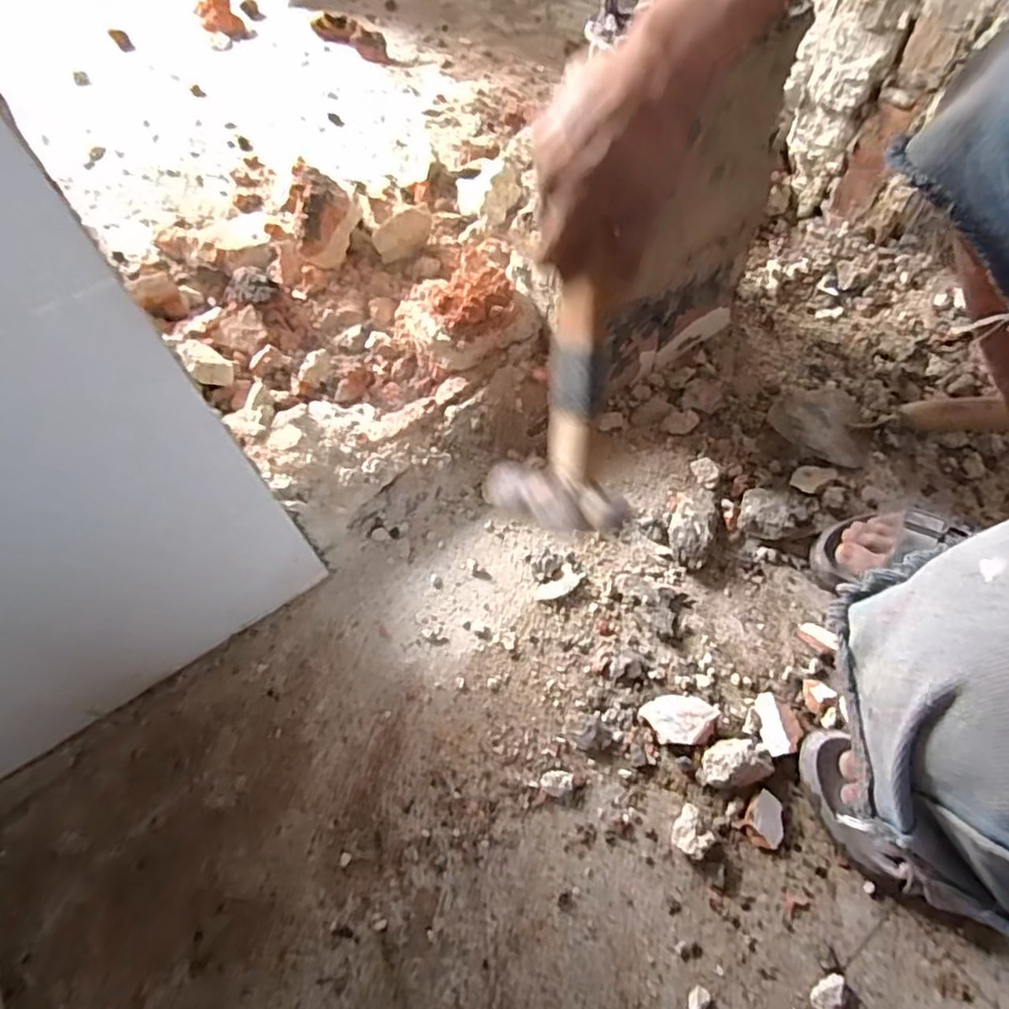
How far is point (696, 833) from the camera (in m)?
0.471
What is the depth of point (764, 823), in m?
0.483
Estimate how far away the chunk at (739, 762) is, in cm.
50.2
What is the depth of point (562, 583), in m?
0.577
